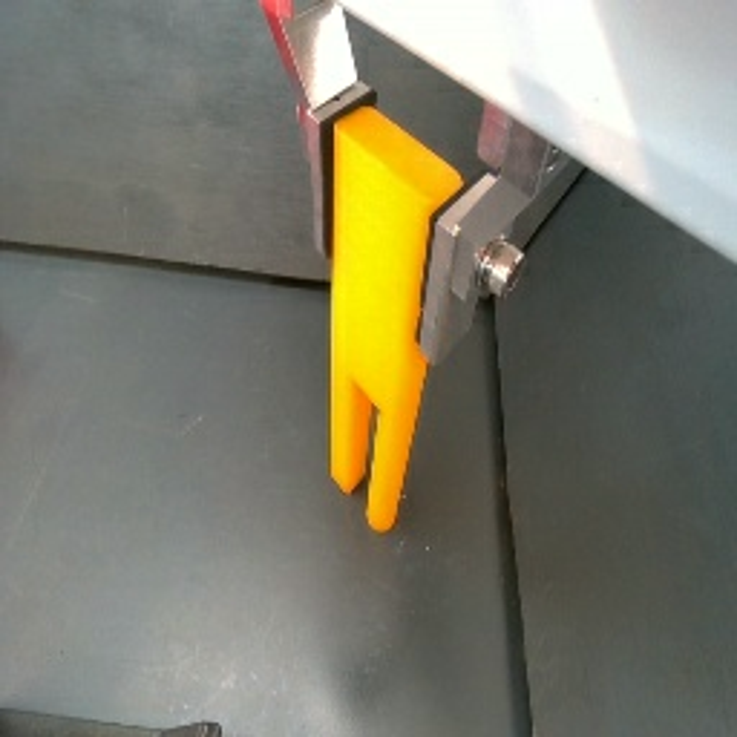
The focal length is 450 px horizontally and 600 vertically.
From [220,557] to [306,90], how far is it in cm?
16.9

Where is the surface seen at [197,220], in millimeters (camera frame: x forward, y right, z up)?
(307, -111, 78)

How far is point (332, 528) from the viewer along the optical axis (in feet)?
0.751

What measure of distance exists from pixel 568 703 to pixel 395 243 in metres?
0.150

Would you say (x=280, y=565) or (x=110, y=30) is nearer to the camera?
(x=280, y=565)

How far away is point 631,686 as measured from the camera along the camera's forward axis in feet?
0.527

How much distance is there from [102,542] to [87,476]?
0.108 feet

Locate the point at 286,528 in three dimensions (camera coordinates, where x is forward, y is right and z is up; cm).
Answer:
(22.9, -3.7, -6.0)

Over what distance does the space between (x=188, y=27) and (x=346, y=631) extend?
11.48 inches

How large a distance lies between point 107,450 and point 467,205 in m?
0.227

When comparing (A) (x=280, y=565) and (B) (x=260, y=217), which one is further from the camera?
(B) (x=260, y=217)

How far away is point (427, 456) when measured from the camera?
0.250 metres

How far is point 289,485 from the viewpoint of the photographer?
0.788 feet

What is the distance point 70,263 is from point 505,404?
0.305 metres

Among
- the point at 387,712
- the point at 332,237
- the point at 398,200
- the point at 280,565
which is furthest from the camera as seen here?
the point at 280,565

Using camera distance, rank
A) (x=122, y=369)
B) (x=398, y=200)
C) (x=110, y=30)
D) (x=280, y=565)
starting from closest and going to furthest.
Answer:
(x=398, y=200)
(x=280, y=565)
(x=122, y=369)
(x=110, y=30)

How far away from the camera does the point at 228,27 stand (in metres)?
0.289

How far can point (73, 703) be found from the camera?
189 millimetres

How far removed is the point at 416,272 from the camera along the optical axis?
125mm

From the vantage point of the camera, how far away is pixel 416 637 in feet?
0.671

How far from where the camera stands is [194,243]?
1.016ft

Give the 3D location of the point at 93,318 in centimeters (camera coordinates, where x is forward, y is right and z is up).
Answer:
(29.5, -17.5, 2.7)
